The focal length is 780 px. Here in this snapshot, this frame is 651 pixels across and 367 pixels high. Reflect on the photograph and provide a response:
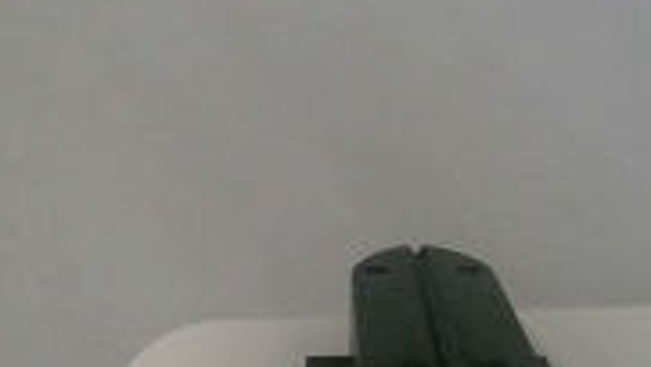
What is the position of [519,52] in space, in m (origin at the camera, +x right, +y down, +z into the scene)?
(0.046, -0.030, 0.188)

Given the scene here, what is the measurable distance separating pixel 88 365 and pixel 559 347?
87 millimetres

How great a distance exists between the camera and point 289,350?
121mm

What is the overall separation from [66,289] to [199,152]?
0.041m

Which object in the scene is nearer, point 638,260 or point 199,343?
point 199,343

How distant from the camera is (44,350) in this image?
0.484ft

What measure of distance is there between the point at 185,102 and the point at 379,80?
4.4 centimetres

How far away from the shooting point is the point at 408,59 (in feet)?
0.612

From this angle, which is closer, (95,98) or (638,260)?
(638,260)

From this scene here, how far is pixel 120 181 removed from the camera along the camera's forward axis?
0.169 metres

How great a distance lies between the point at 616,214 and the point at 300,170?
0.220ft

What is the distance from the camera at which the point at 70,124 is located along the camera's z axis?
0.177m

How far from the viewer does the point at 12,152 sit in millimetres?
173

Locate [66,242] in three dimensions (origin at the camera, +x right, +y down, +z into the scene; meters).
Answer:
(-0.053, 0.012, 0.161)

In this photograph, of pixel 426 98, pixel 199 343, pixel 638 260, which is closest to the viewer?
pixel 199 343

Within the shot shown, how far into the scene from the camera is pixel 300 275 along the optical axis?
15.6 centimetres

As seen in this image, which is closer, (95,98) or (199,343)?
(199,343)

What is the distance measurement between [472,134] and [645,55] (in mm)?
48

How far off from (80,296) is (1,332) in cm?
1.6

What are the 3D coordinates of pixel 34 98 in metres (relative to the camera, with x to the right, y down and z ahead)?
(-0.066, -0.019, 0.181)

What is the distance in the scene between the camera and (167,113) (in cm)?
17.8

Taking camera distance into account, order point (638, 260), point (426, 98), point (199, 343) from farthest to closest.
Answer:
point (426, 98), point (638, 260), point (199, 343)

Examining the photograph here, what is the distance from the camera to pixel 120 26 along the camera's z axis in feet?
0.632
